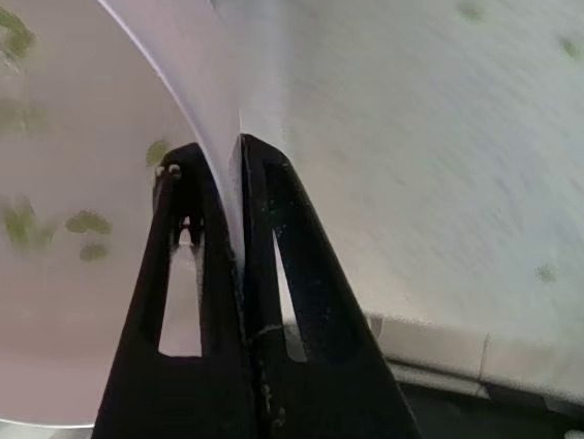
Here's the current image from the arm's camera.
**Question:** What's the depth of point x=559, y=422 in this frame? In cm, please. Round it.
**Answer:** About 45 centimetres.

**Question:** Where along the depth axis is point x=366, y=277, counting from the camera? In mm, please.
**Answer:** Approximately 439 millimetres.

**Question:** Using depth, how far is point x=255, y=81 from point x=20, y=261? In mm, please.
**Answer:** Estimated: 209 millimetres.

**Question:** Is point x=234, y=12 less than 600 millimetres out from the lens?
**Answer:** Yes.

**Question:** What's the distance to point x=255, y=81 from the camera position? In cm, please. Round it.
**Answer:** Looks like 37 centimetres.

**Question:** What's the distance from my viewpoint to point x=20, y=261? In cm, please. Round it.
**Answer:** Looks like 20 centimetres.

